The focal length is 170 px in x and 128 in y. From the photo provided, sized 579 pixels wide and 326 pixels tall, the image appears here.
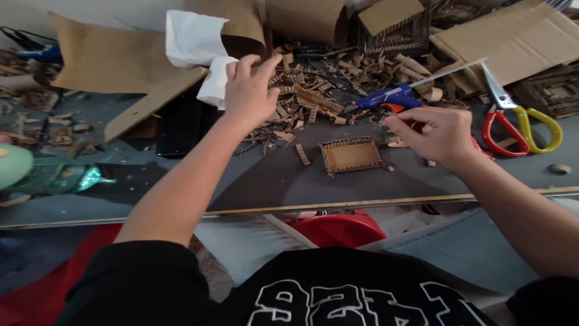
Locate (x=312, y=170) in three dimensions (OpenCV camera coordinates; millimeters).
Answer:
(43, 17, 309)

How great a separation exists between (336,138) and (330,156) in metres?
0.06

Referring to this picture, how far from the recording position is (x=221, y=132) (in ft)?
0.85

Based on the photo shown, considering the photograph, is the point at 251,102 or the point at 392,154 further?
the point at 392,154

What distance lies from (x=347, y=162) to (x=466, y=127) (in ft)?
0.54

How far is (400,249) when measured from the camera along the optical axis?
330mm

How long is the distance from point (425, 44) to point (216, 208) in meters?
0.63

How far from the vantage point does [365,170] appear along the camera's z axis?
290 mm

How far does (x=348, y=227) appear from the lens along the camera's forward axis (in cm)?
48.8

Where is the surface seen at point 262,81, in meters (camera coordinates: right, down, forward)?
(-0.037, -0.158, 0.267)

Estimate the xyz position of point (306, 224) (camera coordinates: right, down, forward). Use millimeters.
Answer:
(52, 241, 507)

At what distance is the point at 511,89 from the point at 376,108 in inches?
10.50

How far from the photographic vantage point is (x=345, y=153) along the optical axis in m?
0.30

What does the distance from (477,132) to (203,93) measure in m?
0.53

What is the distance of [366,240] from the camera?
48.1 centimetres

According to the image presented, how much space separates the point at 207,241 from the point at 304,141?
0.38m

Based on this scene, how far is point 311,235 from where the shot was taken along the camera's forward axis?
49.6cm

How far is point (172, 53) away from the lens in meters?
0.39

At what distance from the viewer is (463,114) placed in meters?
0.17
